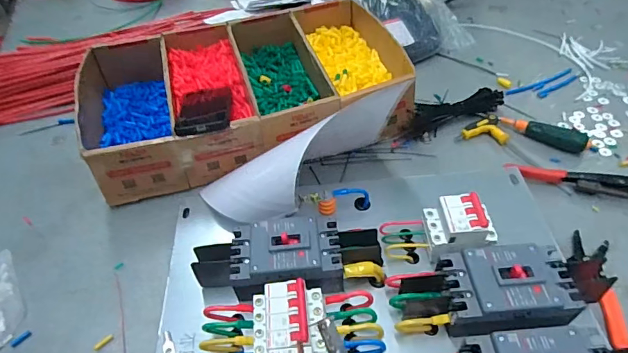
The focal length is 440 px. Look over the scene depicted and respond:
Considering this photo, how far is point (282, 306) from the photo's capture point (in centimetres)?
46.8

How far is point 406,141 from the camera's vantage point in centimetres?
76.1

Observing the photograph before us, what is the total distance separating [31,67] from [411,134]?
2.639 ft

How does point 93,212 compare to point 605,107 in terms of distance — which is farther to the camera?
point 605,107

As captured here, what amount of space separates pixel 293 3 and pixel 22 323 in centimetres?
85.0

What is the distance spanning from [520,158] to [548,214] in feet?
0.42

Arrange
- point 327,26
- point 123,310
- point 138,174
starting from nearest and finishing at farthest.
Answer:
point 123,310 < point 138,174 < point 327,26

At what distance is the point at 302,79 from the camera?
82.5cm

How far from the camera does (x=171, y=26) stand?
1.02 metres

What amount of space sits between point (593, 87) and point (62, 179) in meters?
0.98

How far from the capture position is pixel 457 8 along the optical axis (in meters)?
1.10

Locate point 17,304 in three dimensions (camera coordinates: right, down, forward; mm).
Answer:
(-386, 166, 564)

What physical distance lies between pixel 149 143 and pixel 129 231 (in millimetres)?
140

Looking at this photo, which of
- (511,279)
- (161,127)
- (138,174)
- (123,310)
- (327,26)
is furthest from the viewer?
(327,26)

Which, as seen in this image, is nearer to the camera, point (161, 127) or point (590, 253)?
point (590, 253)

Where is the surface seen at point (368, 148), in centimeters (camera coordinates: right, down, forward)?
(9.2, -4.9, 75.5)

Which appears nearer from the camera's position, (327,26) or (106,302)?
(106,302)

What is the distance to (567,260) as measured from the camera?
1.934ft

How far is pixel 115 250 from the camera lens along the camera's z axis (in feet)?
2.04

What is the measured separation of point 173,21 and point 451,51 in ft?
2.15

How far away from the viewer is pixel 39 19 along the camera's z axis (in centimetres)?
115.9

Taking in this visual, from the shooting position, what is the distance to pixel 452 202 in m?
0.55

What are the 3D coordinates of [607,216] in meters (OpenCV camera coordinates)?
(0.411, 0.055, 0.644)
